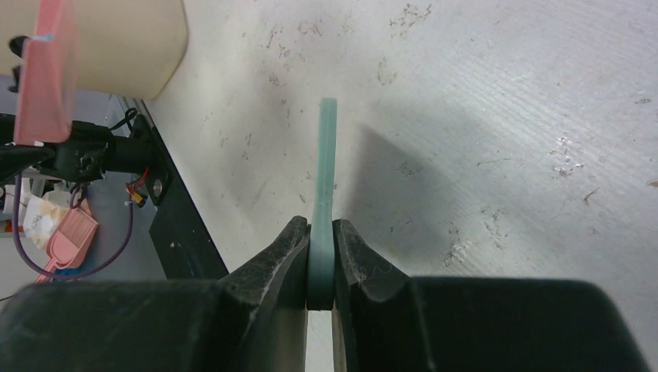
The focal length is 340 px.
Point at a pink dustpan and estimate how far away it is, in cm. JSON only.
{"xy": [69, 242], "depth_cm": 80.7}
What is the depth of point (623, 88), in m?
0.186
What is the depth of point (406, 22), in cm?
28.0
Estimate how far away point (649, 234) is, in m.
0.175
